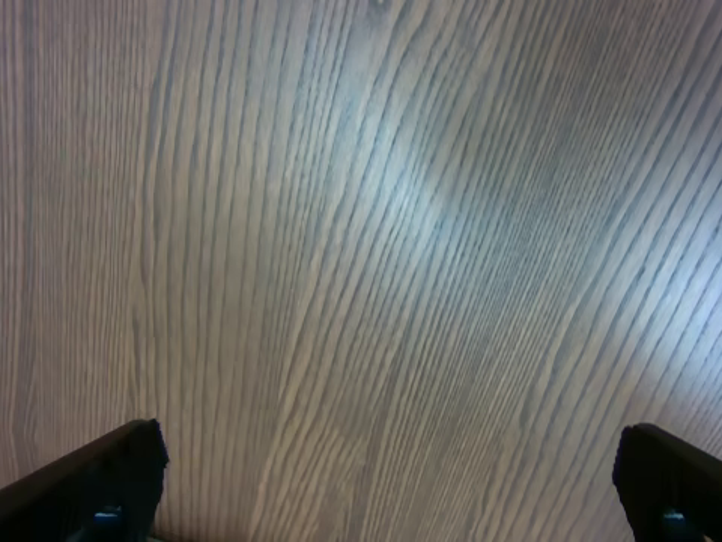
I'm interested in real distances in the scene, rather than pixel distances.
The straight-line distance between the spot at pixel (x=50, y=377) and the spot at pixel (x=253, y=350) is 18.3 centimeters.
The straight-line distance between the spot at pixel (x=364, y=94) and the spot at pixel (x=283, y=434) is 25.4 centimeters.
The straight-line distance between the spot at pixel (x=587, y=243) and the spot at pixel (x=461, y=259) is 7.5 centimeters.
The camera is separated from the spot at pixel (x=497, y=366) by 32.0 centimeters.
Between the spot at pixel (x=253, y=350) and the spot at pixel (x=364, y=94), the one that lies farther from the camera is the spot at pixel (x=253, y=350).
From the viewpoint of this photo, the spot at pixel (x=461, y=259) is 29.9 centimeters away.
Comparing the spot at pixel (x=283, y=434) and the spot at pixel (x=587, y=243), the smaller distance from the camera belongs to the spot at pixel (x=587, y=243).
The camera is separated from the spot at pixel (x=50, y=377) by 40.7 centimeters.
